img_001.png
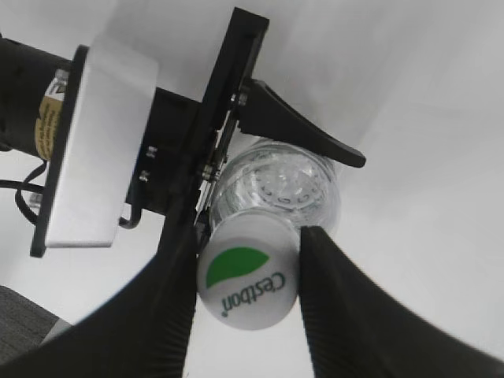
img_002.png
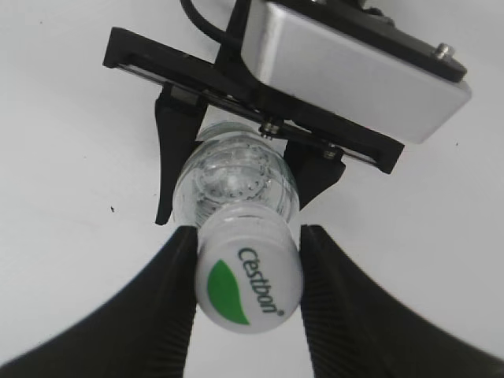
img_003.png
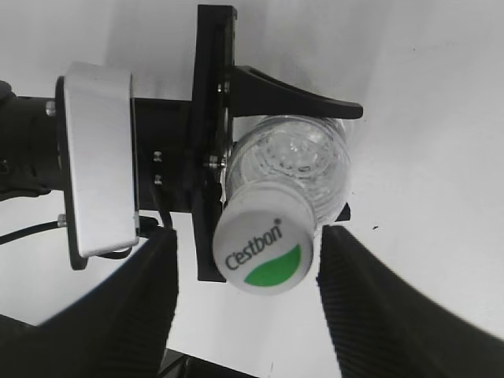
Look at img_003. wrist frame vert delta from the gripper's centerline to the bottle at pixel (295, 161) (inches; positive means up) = 0.2
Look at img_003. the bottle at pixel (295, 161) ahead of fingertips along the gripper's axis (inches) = 2.5
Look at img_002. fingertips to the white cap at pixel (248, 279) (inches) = 0.6
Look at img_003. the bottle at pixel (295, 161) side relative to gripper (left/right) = right
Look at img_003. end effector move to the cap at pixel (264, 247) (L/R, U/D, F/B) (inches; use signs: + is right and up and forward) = [0.2, 0.2, -0.1]
